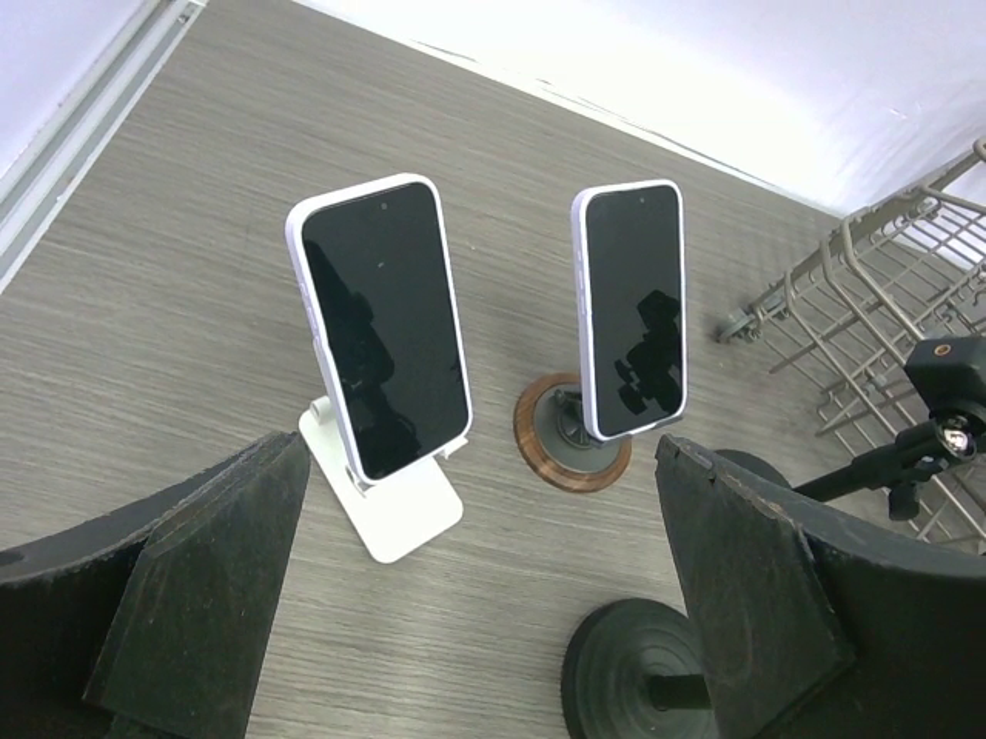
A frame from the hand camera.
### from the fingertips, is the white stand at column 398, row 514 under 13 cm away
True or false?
False

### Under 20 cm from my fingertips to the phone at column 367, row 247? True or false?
True

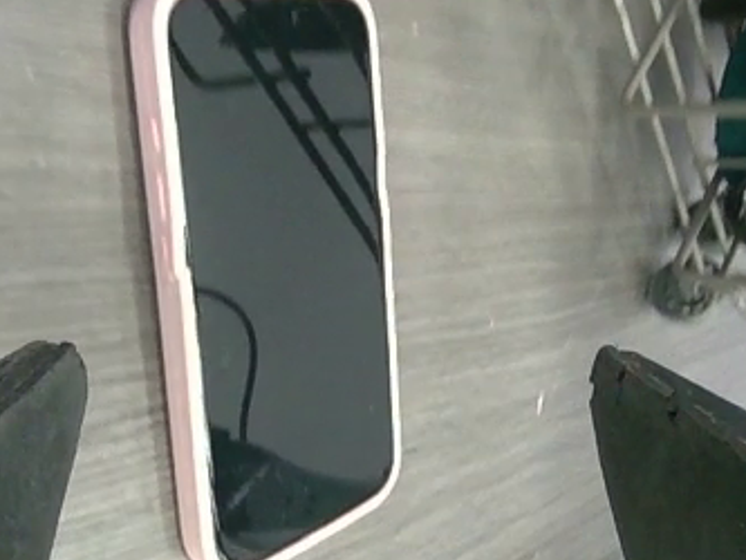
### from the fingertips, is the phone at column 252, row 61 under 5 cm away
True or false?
False

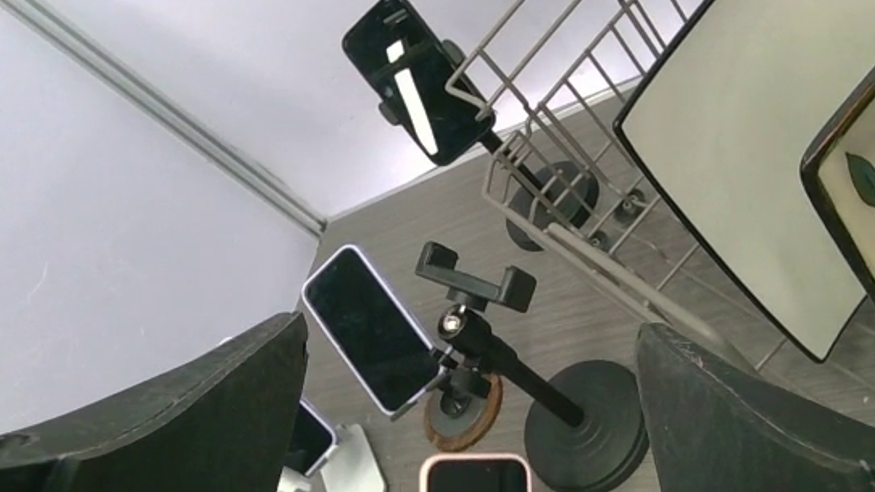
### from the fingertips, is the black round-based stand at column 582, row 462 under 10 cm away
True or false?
False

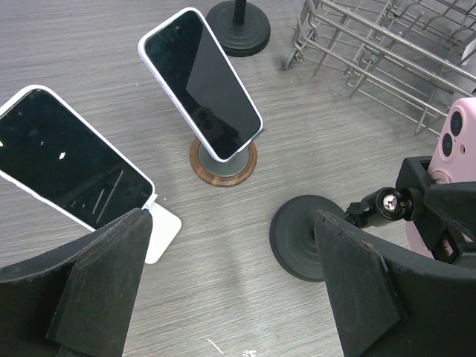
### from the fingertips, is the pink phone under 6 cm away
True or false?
False

